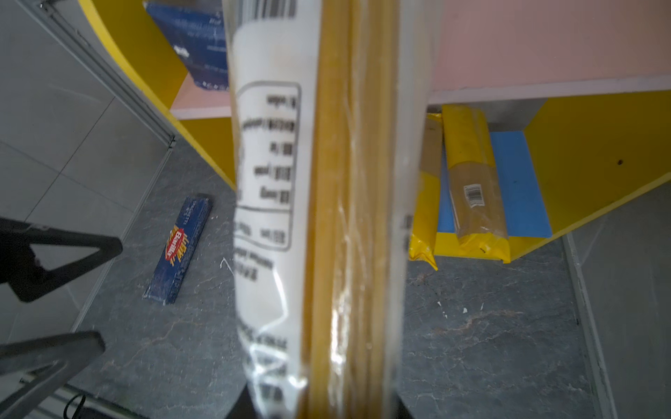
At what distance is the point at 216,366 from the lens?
0.510 m

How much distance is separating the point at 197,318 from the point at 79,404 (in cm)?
29.6

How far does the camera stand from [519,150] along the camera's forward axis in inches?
17.29

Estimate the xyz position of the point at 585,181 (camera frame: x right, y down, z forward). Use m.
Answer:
(0.355, -0.035, 0.317)

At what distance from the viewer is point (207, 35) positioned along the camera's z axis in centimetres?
17.6

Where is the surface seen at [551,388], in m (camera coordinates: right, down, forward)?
(0.392, 0.287, 0.402)

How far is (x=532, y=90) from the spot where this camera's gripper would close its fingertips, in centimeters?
22.2

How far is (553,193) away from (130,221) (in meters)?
1.065

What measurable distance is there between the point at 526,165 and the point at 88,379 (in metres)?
1.028

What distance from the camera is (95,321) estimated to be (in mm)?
609

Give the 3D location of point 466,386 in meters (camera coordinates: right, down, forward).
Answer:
(0.259, 0.298, 0.423)

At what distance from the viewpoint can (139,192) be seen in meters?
0.815

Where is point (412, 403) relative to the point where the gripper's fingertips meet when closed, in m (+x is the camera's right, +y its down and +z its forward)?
(0.165, 0.280, 0.332)

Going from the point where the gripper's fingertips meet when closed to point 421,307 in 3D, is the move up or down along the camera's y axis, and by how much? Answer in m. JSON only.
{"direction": "down", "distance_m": 0.141}

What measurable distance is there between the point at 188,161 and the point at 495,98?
0.849m

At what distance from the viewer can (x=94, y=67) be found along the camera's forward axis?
2.158ft

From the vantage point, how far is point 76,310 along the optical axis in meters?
0.674

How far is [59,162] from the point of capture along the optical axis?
612mm

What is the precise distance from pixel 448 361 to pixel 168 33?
0.599 meters

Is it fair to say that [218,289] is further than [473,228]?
Yes

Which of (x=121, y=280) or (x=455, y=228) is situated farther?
(x=121, y=280)

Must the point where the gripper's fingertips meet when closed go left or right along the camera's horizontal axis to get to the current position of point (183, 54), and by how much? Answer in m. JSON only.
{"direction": "left", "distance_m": 0.123}

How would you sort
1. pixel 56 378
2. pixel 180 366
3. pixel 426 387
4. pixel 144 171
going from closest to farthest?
pixel 56 378 < pixel 426 387 < pixel 180 366 < pixel 144 171

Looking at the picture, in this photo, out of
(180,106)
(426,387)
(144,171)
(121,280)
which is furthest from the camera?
(144,171)

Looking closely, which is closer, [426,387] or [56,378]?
[56,378]

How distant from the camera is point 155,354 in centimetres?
54.4

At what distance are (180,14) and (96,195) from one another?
0.771 metres
